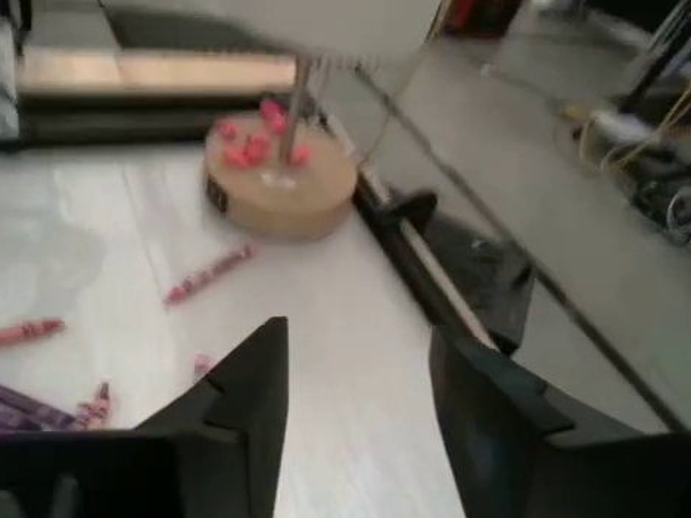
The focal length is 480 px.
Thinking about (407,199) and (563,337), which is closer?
(407,199)

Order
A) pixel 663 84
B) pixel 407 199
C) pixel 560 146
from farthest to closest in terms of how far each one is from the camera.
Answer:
pixel 663 84 > pixel 560 146 > pixel 407 199

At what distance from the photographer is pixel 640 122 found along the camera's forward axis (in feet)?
9.788

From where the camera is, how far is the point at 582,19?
445.2 cm

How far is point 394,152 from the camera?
2.342m

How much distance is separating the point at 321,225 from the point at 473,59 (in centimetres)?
360.7

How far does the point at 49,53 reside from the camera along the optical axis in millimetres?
505

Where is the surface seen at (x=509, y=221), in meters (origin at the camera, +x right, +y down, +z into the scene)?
(0.724, -0.167, 2.170)

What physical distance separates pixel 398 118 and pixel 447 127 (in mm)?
286

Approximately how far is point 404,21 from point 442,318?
0.741ft

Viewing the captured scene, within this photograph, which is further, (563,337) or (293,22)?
(563,337)

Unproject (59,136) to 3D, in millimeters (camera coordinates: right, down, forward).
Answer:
(-251, -108, 400)

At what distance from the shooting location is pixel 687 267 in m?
2.283

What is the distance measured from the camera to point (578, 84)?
377.7cm

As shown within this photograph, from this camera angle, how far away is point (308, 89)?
1.354 ft

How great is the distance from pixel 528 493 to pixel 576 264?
2.219 meters

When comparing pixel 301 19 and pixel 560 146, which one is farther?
pixel 560 146

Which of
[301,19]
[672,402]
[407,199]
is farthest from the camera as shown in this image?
[672,402]

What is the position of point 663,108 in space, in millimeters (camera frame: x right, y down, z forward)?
(2085, -993, 3244)

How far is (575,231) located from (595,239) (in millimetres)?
102

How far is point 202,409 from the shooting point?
62 mm

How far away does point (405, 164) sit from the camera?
2.291 metres

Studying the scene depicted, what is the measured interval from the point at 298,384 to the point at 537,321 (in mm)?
1598
